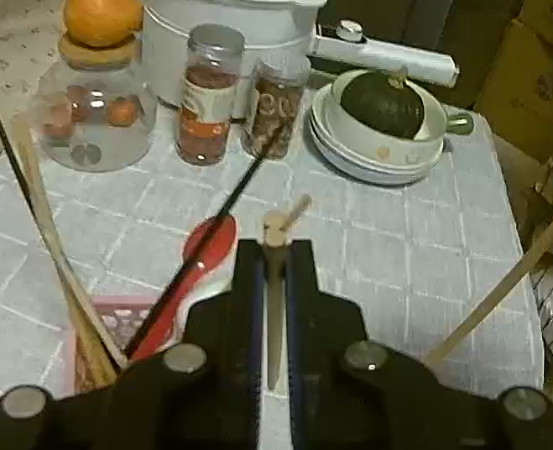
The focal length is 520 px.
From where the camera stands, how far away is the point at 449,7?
772 mm

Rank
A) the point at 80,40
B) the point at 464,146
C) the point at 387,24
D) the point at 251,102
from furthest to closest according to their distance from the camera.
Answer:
the point at 387,24
the point at 464,146
the point at 251,102
the point at 80,40

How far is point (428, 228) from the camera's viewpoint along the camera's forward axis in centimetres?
56.8

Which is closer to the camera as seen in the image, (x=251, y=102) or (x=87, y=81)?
(x=87, y=81)

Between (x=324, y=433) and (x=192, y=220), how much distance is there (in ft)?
1.463

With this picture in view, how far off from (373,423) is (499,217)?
59.3 centimetres

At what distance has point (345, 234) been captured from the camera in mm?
539

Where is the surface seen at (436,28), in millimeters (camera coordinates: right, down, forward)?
(277, -326, 805)

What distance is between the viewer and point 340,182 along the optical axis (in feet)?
1.957

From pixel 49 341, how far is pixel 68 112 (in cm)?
23.2

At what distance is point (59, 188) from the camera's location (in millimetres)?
497

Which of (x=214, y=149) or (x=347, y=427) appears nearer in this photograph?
(x=347, y=427)

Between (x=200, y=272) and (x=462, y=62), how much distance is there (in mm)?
892

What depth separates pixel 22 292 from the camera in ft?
1.319

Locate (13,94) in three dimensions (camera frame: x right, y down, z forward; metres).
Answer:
(-0.378, -0.173, 0.653)

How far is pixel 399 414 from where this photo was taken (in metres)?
0.071

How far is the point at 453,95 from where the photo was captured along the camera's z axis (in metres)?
1.082

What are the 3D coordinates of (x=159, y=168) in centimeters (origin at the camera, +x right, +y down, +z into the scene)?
(-12.7, -6.0, 55.1)

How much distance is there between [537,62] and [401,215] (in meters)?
0.814

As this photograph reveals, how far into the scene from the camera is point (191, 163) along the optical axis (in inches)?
22.36

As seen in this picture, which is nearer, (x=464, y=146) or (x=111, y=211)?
(x=111, y=211)

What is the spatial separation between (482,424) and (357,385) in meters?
0.021

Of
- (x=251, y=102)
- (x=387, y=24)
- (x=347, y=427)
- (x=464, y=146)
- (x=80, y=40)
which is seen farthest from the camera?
(x=387, y=24)
